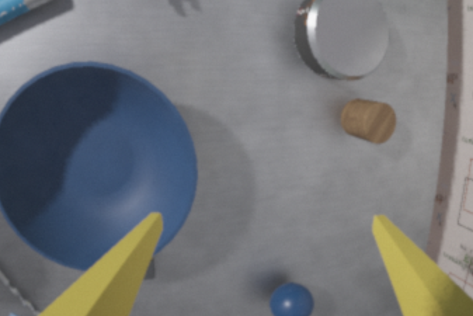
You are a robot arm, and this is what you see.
What's the spacing between the jaw tips and the drill bit at 7,281?
A. 398 mm
B. 268 mm
B

Which side would I find the battery at 9,6 on relative to my fingers, left or right?
A. left
B. right
A

From the fingertips, how far forward (along the gripper axis) is the cylinder at 368,120?
A. 163 mm
B. 324 mm
A

Distance, please: fingertips to the bowl at 90,162.
A. 332 mm
B. 178 mm
B

